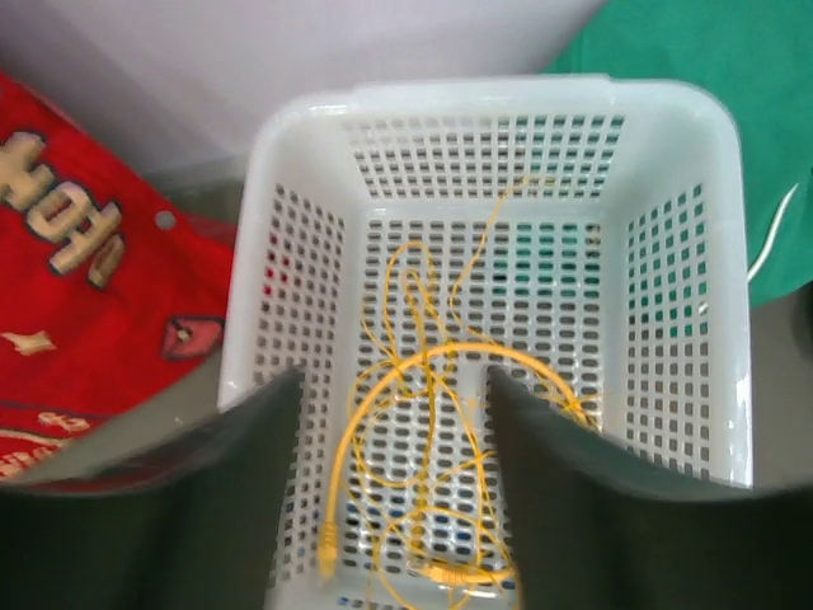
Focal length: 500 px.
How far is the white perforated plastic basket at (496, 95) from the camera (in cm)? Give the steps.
Actual size ~ 27.0 cm
Opposite edges: (223, 354), (750, 335)
Apparent size = sqrt((750 - 223)**2 + (354 - 335)**2) = 527 px
Depth = focal length * actual size / apparent size = 500 * 27.0 / 527 = 25.6 cm
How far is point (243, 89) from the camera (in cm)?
38.2
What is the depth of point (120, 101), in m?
0.370
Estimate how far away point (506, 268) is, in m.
0.360
